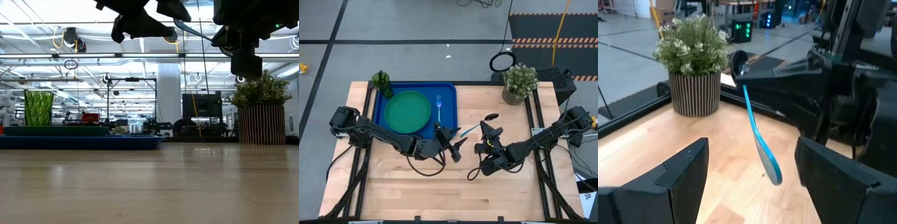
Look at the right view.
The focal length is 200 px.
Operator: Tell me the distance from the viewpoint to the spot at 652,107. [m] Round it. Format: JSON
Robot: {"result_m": 0.53}
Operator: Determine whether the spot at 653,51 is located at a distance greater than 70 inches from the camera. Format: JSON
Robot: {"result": true}
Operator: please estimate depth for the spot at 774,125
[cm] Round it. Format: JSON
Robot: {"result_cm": 53}
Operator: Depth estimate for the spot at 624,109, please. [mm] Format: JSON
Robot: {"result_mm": 2073}
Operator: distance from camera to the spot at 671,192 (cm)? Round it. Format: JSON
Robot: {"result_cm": 6}
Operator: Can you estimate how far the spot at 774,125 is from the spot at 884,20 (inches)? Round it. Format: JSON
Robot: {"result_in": 16}
